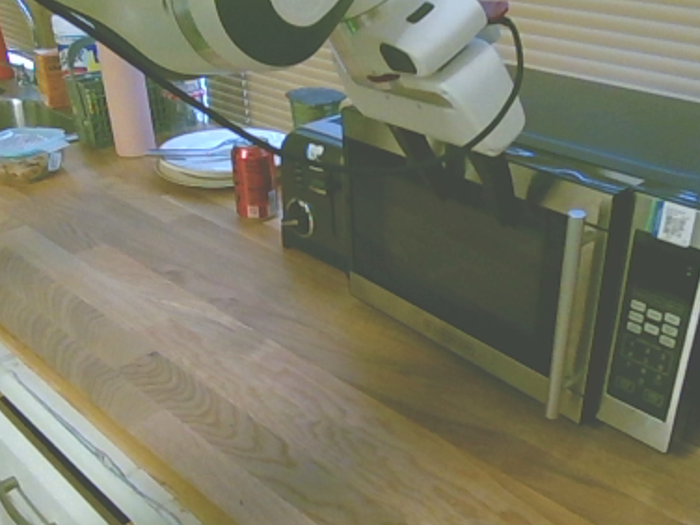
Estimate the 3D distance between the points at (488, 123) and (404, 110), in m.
0.107
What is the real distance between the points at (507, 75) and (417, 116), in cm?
9.8
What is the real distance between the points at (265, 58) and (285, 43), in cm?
1.6
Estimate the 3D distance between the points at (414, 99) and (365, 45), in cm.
6.9
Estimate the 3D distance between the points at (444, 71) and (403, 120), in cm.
11.9
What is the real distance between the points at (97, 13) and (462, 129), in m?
0.261
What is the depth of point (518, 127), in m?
0.530
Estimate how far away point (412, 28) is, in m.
0.496
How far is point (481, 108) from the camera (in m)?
0.508
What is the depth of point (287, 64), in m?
0.457
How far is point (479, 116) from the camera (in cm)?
50.9
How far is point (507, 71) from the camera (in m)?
0.511
